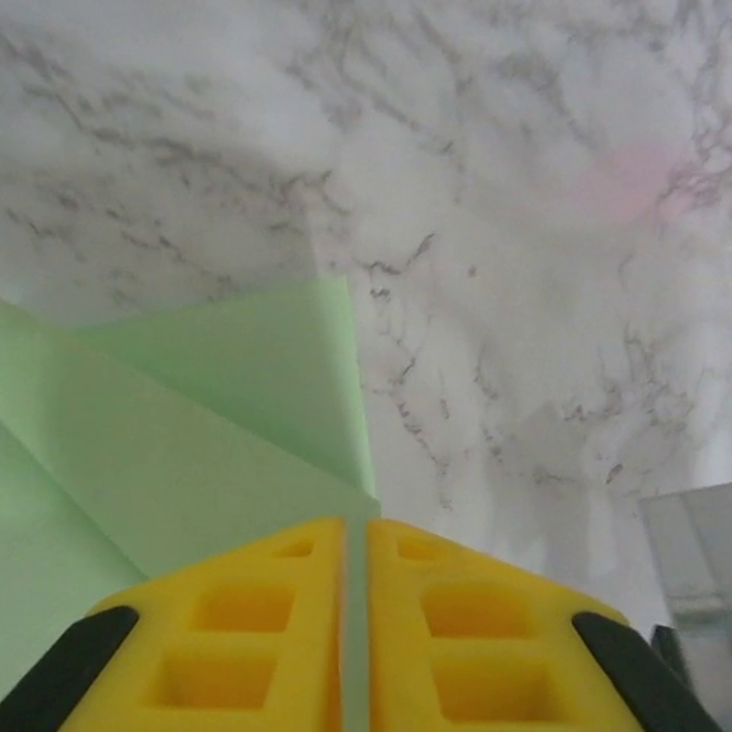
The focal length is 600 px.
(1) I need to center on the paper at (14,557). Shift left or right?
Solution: left
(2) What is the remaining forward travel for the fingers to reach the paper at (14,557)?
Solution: 0.006 m
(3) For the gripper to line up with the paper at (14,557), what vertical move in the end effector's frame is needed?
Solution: down: 0.010 m
